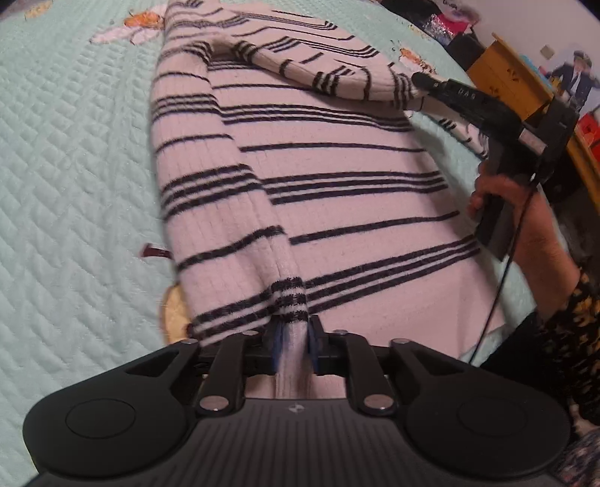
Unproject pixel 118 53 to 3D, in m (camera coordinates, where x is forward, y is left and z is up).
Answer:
(0.227, 0.221, 0.250)

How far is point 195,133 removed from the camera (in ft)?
0.60

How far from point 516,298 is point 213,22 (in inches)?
21.73

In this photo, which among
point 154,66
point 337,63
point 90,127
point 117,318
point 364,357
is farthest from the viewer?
point 337,63

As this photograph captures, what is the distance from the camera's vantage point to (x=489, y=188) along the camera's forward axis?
8.52 inches

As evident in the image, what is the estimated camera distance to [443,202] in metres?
0.27

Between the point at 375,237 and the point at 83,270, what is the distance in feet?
0.72

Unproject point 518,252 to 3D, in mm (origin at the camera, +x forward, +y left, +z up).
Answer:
(212, -222, 1)

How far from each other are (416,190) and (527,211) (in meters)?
0.12

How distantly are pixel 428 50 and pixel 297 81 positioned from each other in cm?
62.5

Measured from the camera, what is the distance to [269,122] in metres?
0.23

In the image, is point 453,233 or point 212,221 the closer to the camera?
point 212,221

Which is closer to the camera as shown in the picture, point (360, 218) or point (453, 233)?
point (360, 218)

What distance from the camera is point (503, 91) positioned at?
0.88 m

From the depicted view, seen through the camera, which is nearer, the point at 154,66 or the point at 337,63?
the point at 154,66

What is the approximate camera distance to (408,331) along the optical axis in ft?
0.66

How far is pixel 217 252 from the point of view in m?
0.16

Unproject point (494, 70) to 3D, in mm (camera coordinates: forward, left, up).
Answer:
(864, -968, 890)

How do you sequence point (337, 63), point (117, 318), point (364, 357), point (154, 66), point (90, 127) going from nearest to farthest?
point (364, 357), point (117, 318), point (90, 127), point (154, 66), point (337, 63)

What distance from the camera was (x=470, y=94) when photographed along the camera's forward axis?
189 millimetres

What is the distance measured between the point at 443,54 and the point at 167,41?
2.693 ft

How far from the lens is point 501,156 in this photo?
0.20 m

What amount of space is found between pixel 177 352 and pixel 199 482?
0.06 meters
